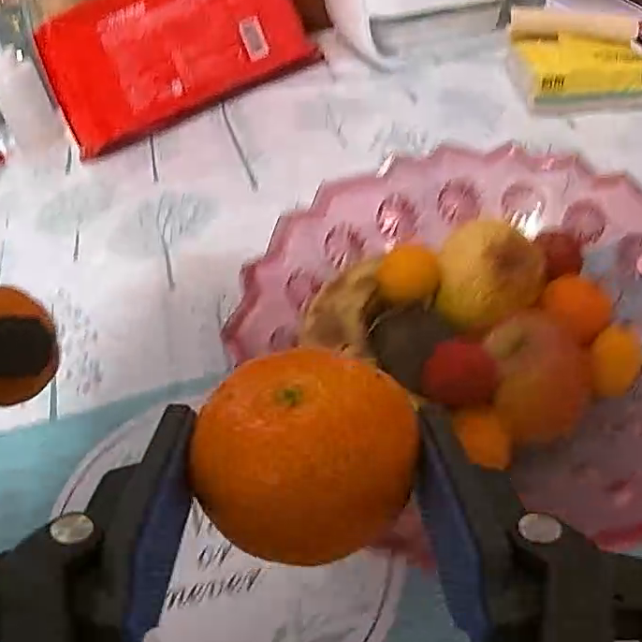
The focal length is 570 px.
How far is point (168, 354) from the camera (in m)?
0.380
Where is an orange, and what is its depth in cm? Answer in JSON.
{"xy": [303, 445], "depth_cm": 9.6}
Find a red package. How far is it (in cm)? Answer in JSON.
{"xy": [138, 57], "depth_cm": 55.1}
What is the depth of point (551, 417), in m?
0.251
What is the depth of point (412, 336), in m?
0.286
